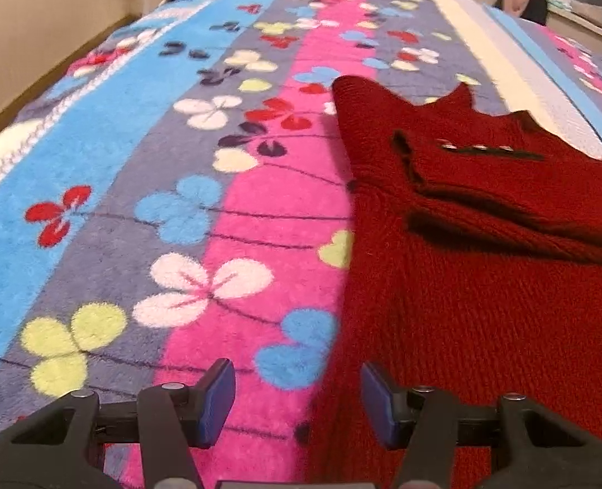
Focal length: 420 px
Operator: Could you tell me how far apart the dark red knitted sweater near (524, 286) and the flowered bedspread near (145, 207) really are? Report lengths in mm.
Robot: 286 mm.
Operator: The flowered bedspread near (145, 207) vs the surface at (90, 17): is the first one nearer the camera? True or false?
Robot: True.
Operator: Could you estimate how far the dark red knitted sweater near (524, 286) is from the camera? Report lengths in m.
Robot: 0.273 m.
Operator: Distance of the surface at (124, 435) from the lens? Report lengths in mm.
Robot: 84 mm.
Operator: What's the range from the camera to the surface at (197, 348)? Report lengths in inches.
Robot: 8.7 in.
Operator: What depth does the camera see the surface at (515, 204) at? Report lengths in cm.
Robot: 29.8 cm.
